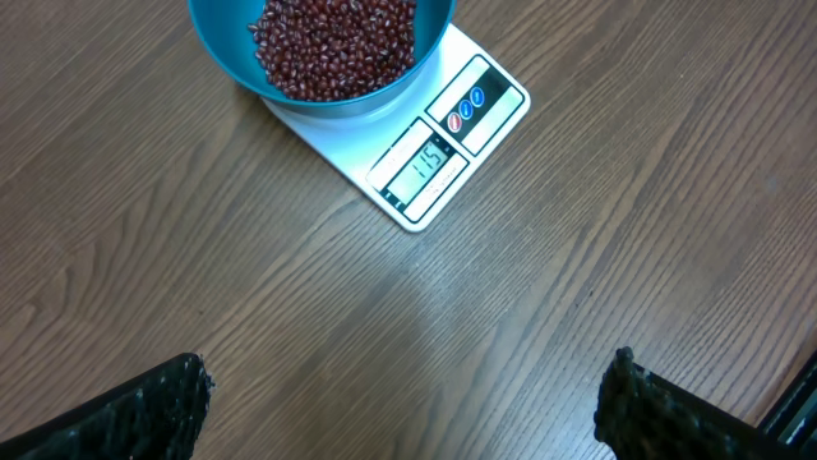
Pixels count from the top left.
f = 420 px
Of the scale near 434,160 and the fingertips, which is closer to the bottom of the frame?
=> The fingertips are closer to the bottom edge than the scale near 434,160.
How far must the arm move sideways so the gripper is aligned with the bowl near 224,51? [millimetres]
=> Roughly 119 millimetres left.
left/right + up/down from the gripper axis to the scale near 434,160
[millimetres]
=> Shift 19 millimetres right and 22 millimetres down.
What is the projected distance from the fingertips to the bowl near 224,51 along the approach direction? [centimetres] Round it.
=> The bowl near 224,51: 22 centimetres.
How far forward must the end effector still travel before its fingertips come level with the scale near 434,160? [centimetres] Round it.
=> I'd say 25 centimetres.
